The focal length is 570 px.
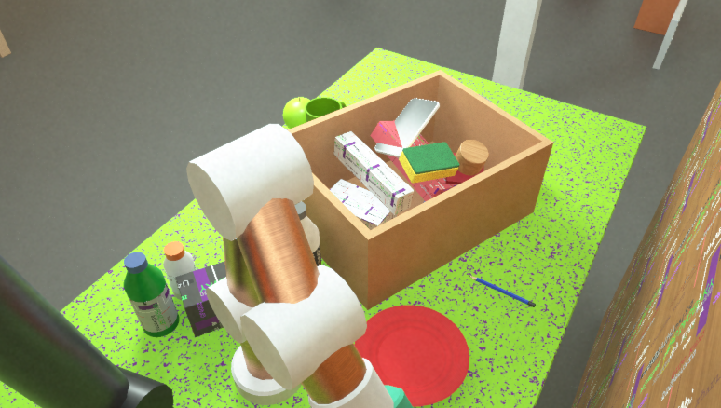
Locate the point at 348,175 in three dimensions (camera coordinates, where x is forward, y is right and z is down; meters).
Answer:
(1.163, -0.024, -0.058)

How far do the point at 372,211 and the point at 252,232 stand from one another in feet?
1.610

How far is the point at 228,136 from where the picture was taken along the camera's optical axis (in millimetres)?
2438

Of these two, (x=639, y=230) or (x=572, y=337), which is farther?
(x=639, y=230)

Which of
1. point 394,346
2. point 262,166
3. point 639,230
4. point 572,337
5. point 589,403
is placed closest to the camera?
point 262,166

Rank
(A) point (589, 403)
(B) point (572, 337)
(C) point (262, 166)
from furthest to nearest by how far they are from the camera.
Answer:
(B) point (572, 337), (A) point (589, 403), (C) point (262, 166)

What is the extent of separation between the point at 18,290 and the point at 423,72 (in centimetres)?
118.1

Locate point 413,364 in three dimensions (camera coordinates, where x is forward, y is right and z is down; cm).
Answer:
(85.7, 8.0, 24.4)

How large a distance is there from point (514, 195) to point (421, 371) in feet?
1.193

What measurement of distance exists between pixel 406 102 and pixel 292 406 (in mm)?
622

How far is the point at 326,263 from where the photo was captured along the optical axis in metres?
1.008

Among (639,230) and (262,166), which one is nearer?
(262,166)

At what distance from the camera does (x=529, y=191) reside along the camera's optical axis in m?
1.040

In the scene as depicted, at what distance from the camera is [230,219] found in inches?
19.67

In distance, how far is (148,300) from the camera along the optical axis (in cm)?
83.7

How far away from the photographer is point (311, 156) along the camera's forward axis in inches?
42.00

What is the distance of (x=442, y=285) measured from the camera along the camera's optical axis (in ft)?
3.190

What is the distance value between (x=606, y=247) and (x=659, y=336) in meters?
1.389

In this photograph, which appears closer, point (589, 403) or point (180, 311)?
point (180, 311)

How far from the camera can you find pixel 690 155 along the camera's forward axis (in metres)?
1.162

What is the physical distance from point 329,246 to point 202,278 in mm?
211

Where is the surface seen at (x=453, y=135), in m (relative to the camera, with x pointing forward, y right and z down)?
(1.195, 0.195, -0.144)

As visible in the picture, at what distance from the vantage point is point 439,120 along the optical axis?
1215mm
